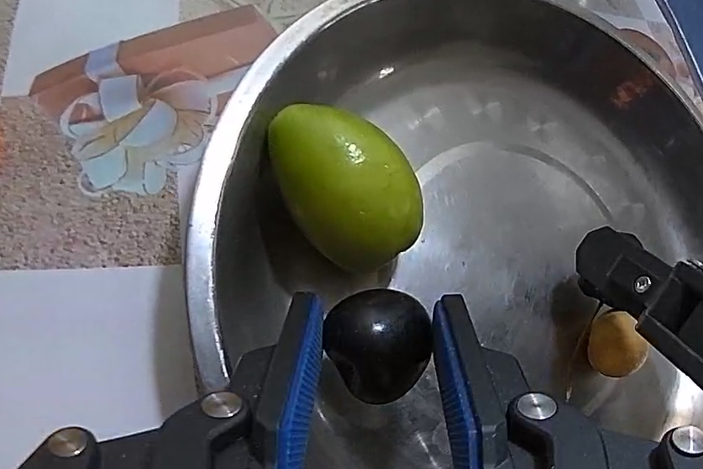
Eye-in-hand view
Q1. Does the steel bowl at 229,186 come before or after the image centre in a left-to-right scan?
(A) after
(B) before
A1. (B)

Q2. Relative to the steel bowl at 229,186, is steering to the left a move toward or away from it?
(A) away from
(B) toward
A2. (B)

